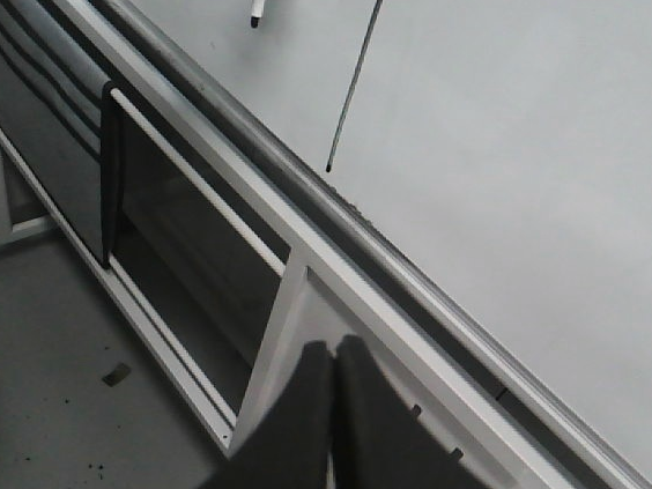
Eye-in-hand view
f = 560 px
Question: I want to know how far the spot at pixel <323, 15> is from the camera. In inches, please. Leave out the unit.
Answer: 13.5

Question: Which is farther out, the spot at pixel <340, 201> or the spot at pixel <132, 458>?
Answer: spot at pixel <132, 458>

Question: Find the distance between the spot at pixel <472, 302> and the camera. In inches, please. Leave out the unit.
Answer: 13.3

Question: Please verify whether the lens is less than 110 inches from the spot at pixel <52, 239>.
Answer: yes

